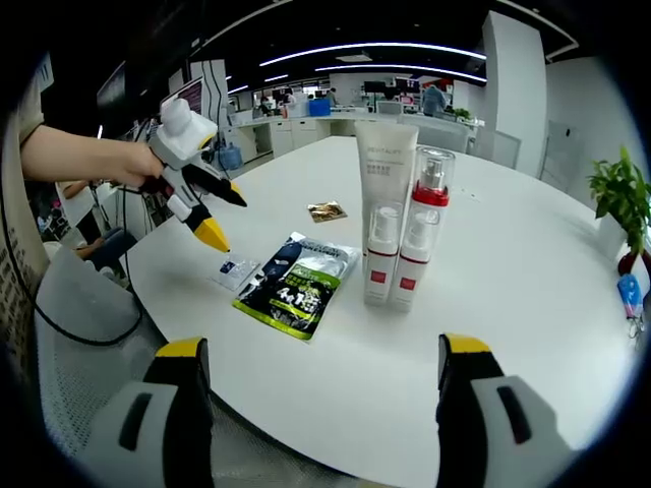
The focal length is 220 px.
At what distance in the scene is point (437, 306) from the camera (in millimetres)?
222

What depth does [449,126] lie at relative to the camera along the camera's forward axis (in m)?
0.896

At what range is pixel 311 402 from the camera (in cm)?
15.3

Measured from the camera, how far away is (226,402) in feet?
0.487

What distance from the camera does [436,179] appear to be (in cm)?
17.1

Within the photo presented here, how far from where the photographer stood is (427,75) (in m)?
3.632

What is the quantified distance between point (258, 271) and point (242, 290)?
3.7 cm

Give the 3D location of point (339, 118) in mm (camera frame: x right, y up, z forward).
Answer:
(193, 1518, 2271)

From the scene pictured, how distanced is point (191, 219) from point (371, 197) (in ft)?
0.658

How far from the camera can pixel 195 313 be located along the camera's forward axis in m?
0.237

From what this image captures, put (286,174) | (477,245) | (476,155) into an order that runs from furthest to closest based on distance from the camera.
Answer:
(476,155) → (286,174) → (477,245)

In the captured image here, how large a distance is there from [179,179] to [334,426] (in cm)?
30.8

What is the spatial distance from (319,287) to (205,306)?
0.157 m

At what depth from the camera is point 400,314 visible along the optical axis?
221mm

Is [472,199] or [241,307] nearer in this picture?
[241,307]

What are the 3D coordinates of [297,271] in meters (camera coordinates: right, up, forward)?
(-0.035, -0.038, 0.285)

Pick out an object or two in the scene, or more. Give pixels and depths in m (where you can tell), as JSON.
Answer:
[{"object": "red-collared pump bottle", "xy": [422, 239], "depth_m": 0.164}, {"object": "dark green-and-silver sachet", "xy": [295, 287], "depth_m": 0.264}, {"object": "shorter white bottle", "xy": [379, 254], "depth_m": 0.186}, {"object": "round white table", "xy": [529, 305]}, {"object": "tall white tube", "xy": [386, 188], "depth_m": 0.198}]

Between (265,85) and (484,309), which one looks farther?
(265,85)
